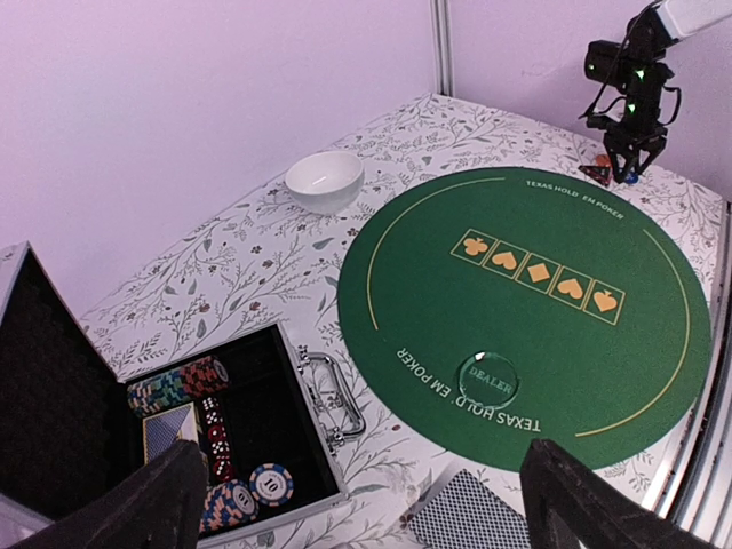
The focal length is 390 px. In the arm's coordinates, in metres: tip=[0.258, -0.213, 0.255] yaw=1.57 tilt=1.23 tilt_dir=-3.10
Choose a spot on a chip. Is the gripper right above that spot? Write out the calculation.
Chip: at (270, 480)
Going straight down, the gripper lands at: (401, 542)
Offset right in the picture ≈ -0.112 m
Offset up in the picture ≈ 0.052 m
Picture right, in the arm's axes = (cos(yaw), sin(yaw)) = (cos(1.57), sin(1.57)) = (0.001, 1.000)
Picture up, in the arm's axes = (-sin(yaw), cos(yaw)) = (-1.000, 0.001)
Move = offset right × picture right + offset up × picture up = -0.112 × (0.001, 1.000) + 0.052 × (-1.000, 0.001) = (-0.052, -0.112) m
Target = tip + move = (0.258, -0.213) + (-0.052, -0.112) = (0.206, -0.325) m
Length of the move = √((-0.052)² + (-0.112)²) = 0.123 m
Lined up (within 0.02 m)? 0.123 ≥ 0.02, so no
